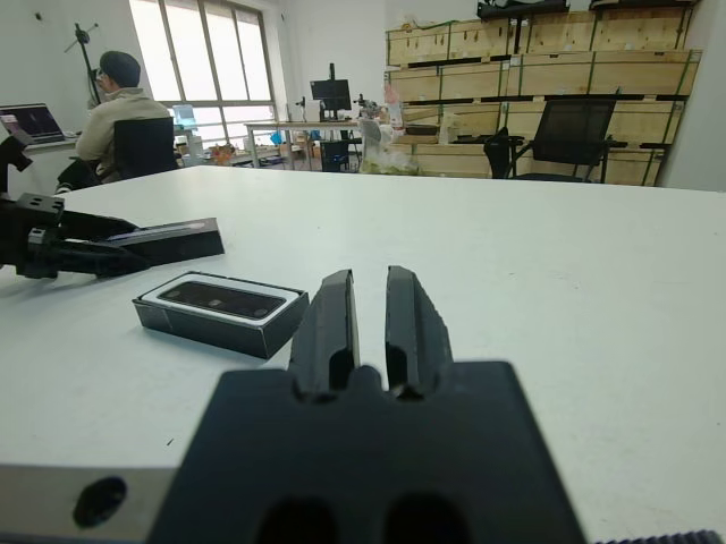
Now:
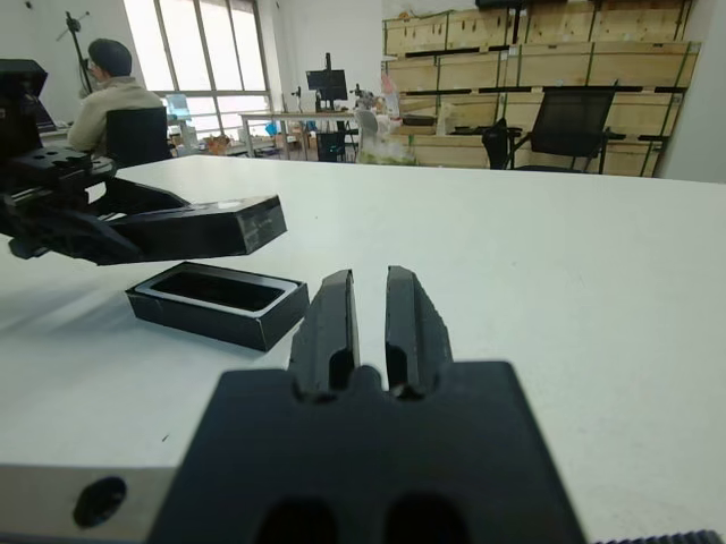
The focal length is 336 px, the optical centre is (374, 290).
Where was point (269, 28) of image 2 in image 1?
[274, 39]
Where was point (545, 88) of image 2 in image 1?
[546, 97]
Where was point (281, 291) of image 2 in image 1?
[283, 300]
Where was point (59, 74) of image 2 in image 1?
[67, 84]
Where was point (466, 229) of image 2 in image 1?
[466, 238]
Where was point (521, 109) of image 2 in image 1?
[523, 118]
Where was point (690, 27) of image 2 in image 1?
[691, 36]
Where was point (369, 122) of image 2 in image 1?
[372, 132]
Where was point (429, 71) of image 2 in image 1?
[431, 81]
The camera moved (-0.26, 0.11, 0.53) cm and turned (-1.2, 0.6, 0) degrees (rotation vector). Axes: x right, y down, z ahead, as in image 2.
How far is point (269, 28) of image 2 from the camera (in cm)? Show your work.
Match in image 1: (274, 39)
Lens distortion: small
Corrected for the turn = (274, 39) rotated by (1.2, -0.6, 0) degrees = (269, 27)
Disparity in y = 27 - 28 = -1 px, too small to triangulate
Depth ~ 414.7 cm
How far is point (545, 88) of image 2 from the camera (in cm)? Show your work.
Match in image 1: (546, 97)
Lens distortion: small
Corrected for the turn = (546, 97) rotated by (1.2, -0.6, 0) degrees = (544, 89)
Disparity in x = 544 - 545 = -1 px, too small to triangulate
Depth ~ 219.2 cm
